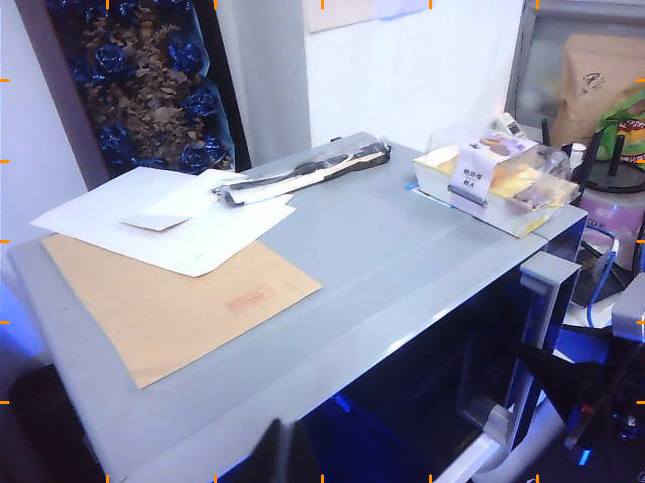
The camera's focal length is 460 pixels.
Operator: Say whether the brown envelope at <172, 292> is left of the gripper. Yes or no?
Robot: Yes.
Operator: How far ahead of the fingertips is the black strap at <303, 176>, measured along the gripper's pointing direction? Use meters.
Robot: 0.409 m.
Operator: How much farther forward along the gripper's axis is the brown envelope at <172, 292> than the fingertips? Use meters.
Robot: 0.224 m.
